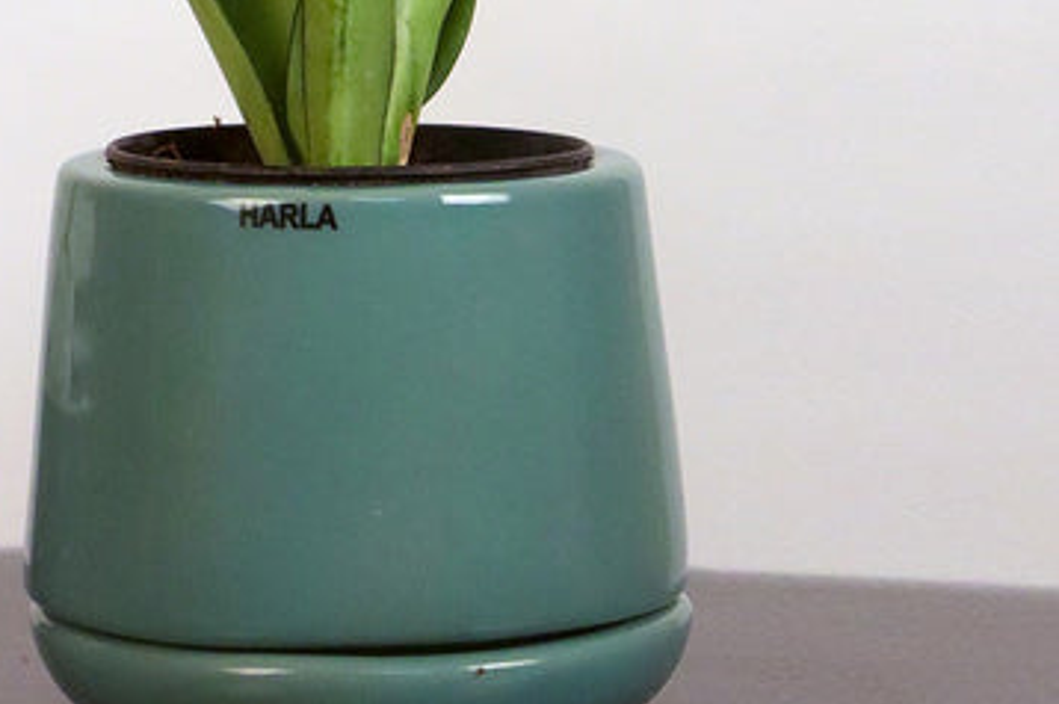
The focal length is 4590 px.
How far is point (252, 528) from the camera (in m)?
0.96
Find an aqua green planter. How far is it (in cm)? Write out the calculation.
Location: (356, 459)
Edge pixels: (42, 454), (675, 465)
Size in the image = √((675 − 42)² + (465 − 454)²) = 633 px
Actual size ≈ 13.3 cm
Depth = focal length × actual size ÷ size in the image = 4590 × 13.3 ÷ 633 = 96.4 cm
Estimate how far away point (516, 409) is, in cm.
96.5
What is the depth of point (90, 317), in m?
0.99
